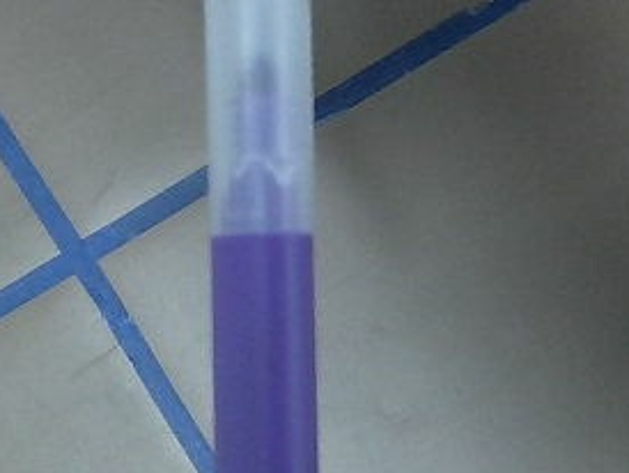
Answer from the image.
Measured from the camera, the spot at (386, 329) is 423 mm away.
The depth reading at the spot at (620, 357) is 426 mm.
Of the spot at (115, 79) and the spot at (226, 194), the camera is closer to the spot at (226, 194).
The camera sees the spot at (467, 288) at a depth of 421 mm.
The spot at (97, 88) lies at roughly 408 mm from the camera.
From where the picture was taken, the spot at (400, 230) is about 418 mm away.
